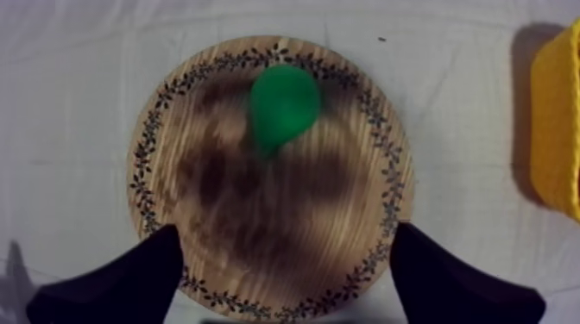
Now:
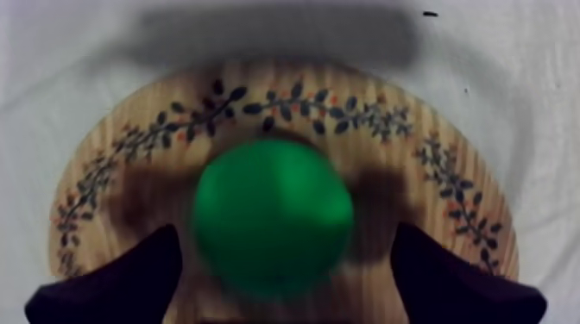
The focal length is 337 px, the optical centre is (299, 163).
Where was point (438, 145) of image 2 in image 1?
[369, 95]
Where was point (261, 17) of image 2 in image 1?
[302, 23]
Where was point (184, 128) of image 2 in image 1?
[254, 60]
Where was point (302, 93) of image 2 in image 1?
[312, 58]
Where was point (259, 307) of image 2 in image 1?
[258, 166]
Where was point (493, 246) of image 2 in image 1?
[396, 162]
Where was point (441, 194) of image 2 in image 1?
[368, 121]
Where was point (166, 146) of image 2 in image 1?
[242, 66]
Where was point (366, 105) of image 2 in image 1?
[338, 69]
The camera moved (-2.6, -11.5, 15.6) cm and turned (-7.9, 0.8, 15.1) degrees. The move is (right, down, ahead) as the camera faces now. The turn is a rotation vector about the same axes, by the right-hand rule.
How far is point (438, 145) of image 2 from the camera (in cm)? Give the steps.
Match in image 1: (369, 95)
Lens distortion: too large to triangulate
Depth ≈ 15.0 cm
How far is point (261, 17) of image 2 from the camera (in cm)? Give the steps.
Match in image 1: (302, 23)
Lens distortion: too large to triangulate
Depth ≈ 15.1 cm
